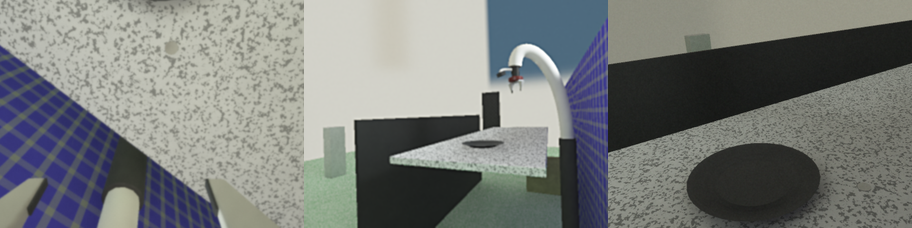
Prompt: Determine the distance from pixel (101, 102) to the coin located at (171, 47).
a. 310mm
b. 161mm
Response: b

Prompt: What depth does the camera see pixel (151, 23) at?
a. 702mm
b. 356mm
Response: b

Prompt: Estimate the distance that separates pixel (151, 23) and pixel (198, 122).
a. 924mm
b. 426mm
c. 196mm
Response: c

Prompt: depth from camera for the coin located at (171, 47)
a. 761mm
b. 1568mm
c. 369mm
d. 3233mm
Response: c

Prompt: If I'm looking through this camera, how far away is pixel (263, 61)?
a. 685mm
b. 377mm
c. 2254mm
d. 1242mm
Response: b

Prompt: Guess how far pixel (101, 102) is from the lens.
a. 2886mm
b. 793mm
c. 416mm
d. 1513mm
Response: c

